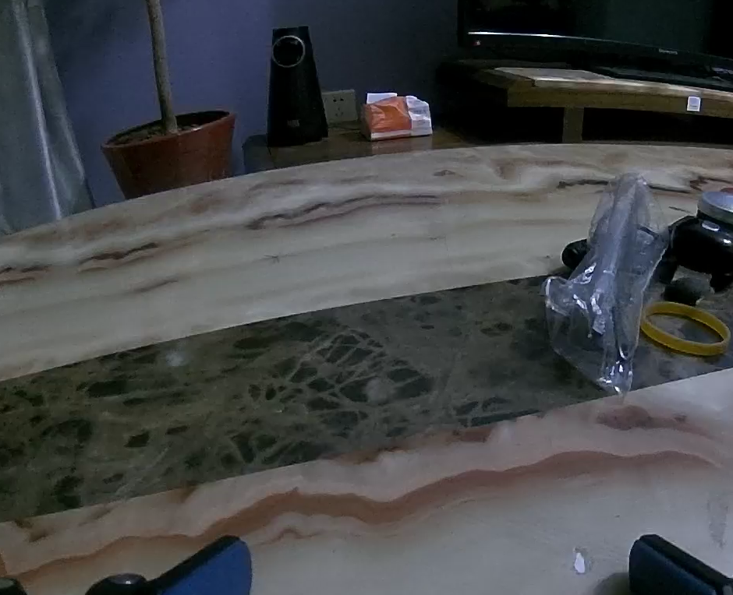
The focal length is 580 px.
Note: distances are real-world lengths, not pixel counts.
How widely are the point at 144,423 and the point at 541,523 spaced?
6.03 inches

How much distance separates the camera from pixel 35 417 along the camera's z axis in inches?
8.85

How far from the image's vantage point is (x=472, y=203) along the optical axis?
15.80 inches

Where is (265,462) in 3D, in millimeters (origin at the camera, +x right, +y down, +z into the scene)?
(-35, 55, 189)

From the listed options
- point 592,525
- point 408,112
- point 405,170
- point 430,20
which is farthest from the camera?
point 430,20

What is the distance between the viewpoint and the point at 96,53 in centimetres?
120.6

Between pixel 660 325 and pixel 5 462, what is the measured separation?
0.977ft

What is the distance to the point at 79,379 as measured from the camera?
247 millimetres

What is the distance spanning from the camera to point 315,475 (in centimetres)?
18.1

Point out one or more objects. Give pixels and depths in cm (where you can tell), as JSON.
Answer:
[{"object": "speaker", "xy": [296, 89], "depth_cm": 113.4}, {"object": "yellow band", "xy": [685, 328]}, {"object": "metal tin", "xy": [719, 233], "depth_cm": 27.6}, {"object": "potted plant", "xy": [171, 149], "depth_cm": 92.3}, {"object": "clear plastic bag", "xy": [609, 279]}]

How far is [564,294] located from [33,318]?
0.977 feet

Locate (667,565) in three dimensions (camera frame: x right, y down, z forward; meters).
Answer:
(0.065, 0.057, 0.103)

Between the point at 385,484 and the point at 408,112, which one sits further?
the point at 408,112

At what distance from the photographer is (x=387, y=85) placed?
4.541ft

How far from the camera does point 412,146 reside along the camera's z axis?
1079 mm

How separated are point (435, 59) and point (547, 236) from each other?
117.8 cm

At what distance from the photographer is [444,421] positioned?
0.199 metres

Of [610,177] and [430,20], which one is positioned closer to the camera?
[610,177]
